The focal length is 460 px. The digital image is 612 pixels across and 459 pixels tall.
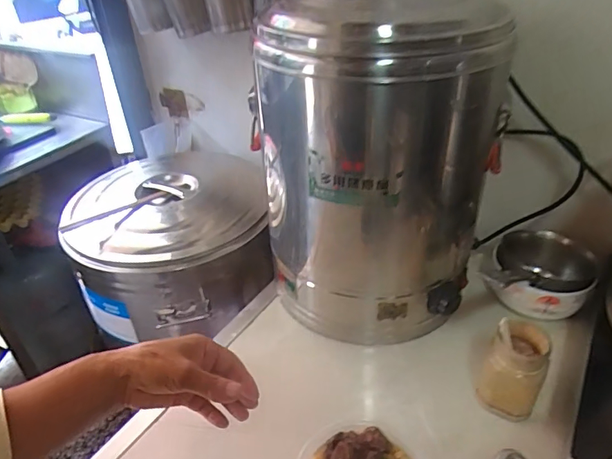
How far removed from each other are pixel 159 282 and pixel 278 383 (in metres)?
0.28

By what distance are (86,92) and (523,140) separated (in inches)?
36.63

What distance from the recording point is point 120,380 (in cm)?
39.6

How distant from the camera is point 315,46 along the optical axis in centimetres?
42.8

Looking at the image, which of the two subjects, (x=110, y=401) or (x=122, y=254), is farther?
(x=122, y=254)

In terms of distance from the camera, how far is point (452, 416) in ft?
1.93

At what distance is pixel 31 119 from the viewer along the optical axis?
1.01m

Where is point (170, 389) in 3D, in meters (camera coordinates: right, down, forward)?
(-0.119, 0.141, 0.402)

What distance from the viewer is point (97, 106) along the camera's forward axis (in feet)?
3.52

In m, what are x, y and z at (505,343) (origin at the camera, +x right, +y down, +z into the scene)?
(0.237, 0.136, 0.545)

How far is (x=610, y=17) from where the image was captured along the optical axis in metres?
0.53

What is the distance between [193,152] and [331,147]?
51.7 centimetres

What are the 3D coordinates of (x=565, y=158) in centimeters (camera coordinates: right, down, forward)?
(40.3, -11.0, 71.1)

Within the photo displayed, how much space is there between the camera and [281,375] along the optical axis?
66.0cm

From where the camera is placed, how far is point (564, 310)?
0.68 metres

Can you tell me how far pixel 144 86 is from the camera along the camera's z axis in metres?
0.98

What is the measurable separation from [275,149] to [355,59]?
0.657ft

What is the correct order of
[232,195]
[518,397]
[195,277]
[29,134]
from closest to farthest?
[518,397] → [195,277] → [232,195] → [29,134]

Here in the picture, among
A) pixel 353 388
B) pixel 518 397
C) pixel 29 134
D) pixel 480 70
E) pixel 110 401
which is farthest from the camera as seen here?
pixel 29 134

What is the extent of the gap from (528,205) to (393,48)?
0.44 m

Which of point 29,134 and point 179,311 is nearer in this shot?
point 179,311

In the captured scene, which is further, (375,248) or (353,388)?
(375,248)

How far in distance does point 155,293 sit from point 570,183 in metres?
0.69
